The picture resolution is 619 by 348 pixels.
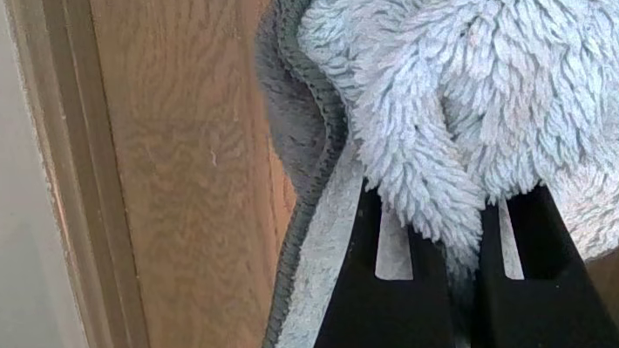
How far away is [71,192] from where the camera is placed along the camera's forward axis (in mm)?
468

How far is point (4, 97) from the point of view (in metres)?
0.40

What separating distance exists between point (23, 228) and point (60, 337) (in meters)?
0.12

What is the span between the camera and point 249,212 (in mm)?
531

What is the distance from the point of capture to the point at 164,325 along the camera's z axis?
2.014 feet

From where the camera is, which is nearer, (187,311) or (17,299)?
(17,299)

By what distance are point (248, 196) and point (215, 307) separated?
0.14 metres

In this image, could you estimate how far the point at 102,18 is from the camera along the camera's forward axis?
1.508ft

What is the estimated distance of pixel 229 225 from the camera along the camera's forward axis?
0.54 meters

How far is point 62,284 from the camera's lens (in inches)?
19.68

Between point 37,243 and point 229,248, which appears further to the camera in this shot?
point 229,248

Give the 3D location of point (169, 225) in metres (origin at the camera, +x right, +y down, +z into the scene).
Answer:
(-0.125, 0.046, 0.549)

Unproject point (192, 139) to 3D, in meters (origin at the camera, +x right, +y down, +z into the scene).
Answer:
(-0.097, -0.030, 0.501)

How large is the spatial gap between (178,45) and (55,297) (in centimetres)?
22.3

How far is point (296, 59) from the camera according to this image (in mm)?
124

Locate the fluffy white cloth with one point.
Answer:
[515,48]

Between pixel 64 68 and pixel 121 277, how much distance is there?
21.0 cm
